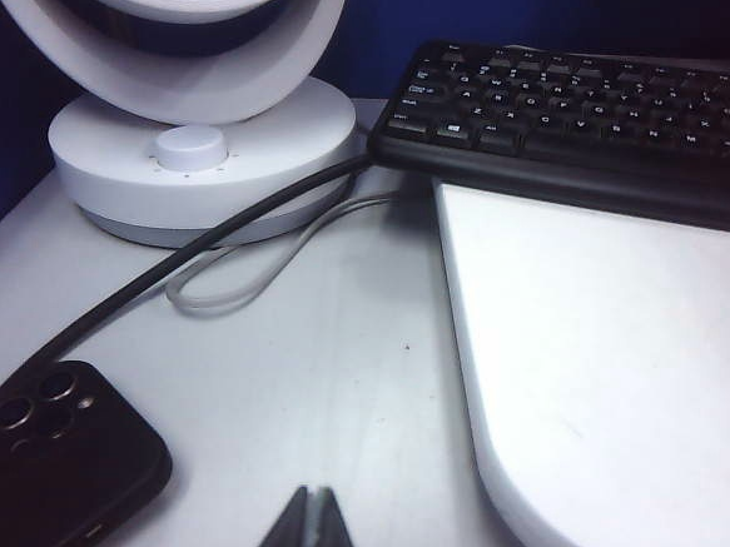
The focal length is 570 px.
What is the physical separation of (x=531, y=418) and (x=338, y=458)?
8.6 centimetres

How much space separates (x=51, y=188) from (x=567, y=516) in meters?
0.40

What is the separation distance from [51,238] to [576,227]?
315 mm

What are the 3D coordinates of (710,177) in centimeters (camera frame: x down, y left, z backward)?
(-4.7, -17.0, -27.9)

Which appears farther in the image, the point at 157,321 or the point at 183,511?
the point at 157,321

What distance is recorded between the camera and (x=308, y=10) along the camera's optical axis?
37.4 cm

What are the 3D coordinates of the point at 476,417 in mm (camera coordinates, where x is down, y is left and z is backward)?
(48, -37, -190)

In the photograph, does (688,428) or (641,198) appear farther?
(641,198)

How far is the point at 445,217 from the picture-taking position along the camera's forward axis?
288 mm

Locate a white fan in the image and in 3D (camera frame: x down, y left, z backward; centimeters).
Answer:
(198, 155), at (-6.9, 9.7, -33.2)

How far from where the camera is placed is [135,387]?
265 mm

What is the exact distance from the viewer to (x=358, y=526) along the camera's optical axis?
0.21 metres

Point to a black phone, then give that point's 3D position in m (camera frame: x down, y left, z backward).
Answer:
[46, 457], at (0.063, 0.110, -0.198)

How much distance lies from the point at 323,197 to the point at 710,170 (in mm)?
219

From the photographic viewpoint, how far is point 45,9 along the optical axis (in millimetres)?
318

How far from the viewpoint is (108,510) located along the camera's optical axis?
7.29 inches

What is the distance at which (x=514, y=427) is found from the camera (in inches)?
7.15

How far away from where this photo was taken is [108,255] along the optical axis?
0.35m

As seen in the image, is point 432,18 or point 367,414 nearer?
point 367,414
